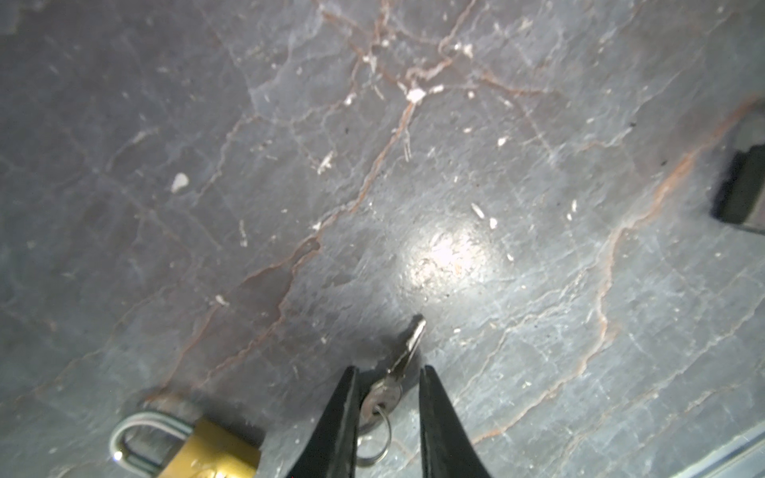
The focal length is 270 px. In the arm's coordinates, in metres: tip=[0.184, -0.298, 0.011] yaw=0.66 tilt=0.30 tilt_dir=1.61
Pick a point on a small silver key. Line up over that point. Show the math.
Small silver key: at (410, 339)
Going straight down, the gripper lands at: (383, 377)
Offset right in the image ~ 0.011 m
Offset up in the image ~ 0.013 m
Image right, in the arm's axes = (cos(yaw), sin(yaw)) = (cos(0.66), sin(0.66)) = (0.790, 0.613)
Image up, in the arm's axes = (-sin(yaw), cos(yaw)) = (-0.613, 0.790)
Move = offset right * image right + offset up * image up = 0.011 * (0.790, 0.613) + 0.013 * (-0.613, 0.790) = (0.001, 0.017) m
Target = tip + move = (0.184, -0.298) + (0.001, 0.017) = (0.185, -0.281) m
Length of the move = sqrt(0.001**2 + 0.017**2) = 0.017 m
Lined up to begin with (within 0.02 m)? 0.017 < 0.02, so yes
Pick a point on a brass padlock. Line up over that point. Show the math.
Brass padlock: at (207, 449)
Going straight down, the gripper lands at: (383, 377)
Offset right in the image ~ -0.057 m
Offset up in the image ~ -0.010 m
Image right, in the arm's axes = (cos(yaw), sin(yaw)) = (cos(0.66), sin(0.66)) = (0.790, 0.613)
Image up, in the arm's axes = (-sin(yaw), cos(yaw)) = (-0.613, 0.790)
Move = offset right * image right + offset up * image up = -0.057 * (0.790, 0.613) + (-0.010) * (-0.613, 0.790) = (-0.039, -0.043) m
Target = tip + move = (0.184, -0.298) + (-0.039, -0.043) = (0.145, -0.341) m
Length of the move = sqrt((-0.039)**2 + (-0.043)**2) = 0.058 m
Lined up to begin with (within 0.02 m)? 0.058 >= 0.02, so no
